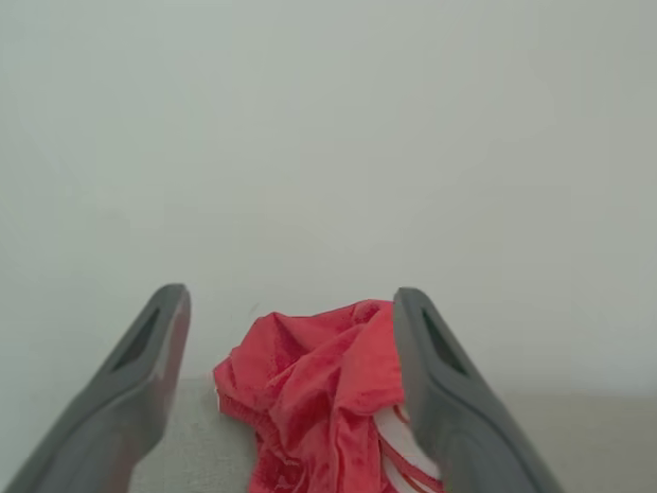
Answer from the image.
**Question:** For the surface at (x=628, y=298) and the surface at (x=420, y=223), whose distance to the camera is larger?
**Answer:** The surface at (x=628, y=298)

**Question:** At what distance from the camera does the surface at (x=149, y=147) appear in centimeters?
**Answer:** Roughly 52.4 cm

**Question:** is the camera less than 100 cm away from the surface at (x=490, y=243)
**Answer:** Yes

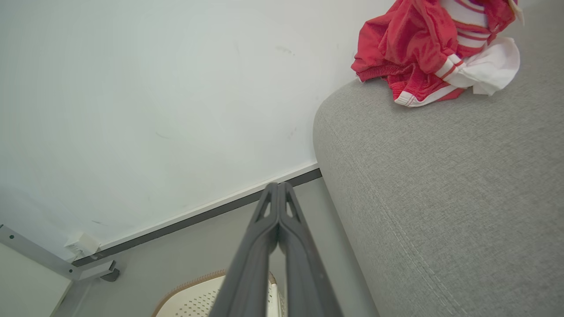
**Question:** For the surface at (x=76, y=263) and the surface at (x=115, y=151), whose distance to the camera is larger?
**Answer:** The surface at (x=76, y=263)

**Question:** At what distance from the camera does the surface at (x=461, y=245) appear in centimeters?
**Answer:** Roughly 16.3 cm

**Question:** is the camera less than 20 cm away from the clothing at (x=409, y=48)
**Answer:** No

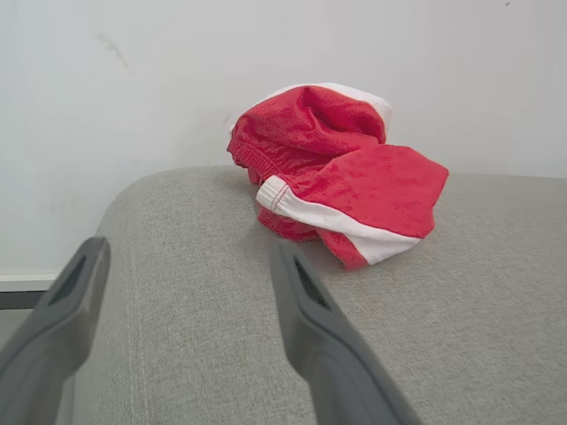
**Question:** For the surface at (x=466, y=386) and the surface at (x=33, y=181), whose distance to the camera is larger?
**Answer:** The surface at (x=33, y=181)

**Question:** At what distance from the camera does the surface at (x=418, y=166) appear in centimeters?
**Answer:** Roughly 31.9 cm

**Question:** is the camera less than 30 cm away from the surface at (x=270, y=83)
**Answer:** No

